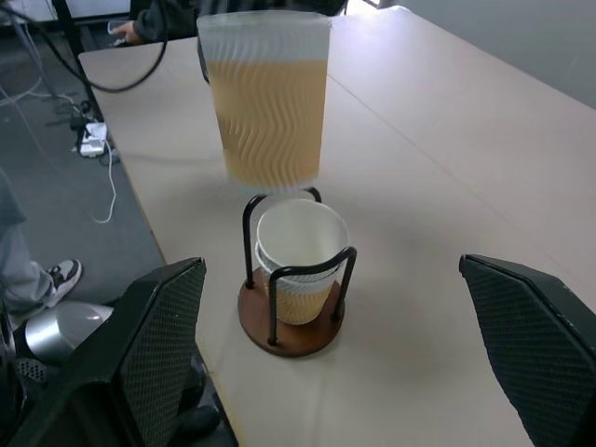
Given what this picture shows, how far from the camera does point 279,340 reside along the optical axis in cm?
33.4

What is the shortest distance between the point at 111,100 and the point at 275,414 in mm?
513

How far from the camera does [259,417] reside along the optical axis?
300mm

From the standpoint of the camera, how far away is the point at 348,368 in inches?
13.00

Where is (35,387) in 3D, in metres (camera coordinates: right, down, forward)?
(-0.256, 0.161, 0.363)

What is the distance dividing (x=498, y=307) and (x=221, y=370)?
282 mm

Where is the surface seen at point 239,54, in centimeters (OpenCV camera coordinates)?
(-2.8, -8.6, 18.4)

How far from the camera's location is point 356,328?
0.354m

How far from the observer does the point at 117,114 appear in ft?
1.798

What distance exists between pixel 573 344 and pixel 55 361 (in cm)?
49.2

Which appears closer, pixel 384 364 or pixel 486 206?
pixel 384 364

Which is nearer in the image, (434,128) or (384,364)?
(384,364)

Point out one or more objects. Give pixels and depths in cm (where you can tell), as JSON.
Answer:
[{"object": "pale tan worktop", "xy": [437, 169], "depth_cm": 52.1}, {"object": "wire cup holder", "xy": [290, 328]}]

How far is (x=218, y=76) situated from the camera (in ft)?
0.635

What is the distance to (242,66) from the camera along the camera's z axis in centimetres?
18.7

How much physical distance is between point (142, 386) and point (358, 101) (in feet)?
2.049

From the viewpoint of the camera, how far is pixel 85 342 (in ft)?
0.212

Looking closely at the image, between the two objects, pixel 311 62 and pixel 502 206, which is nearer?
pixel 311 62
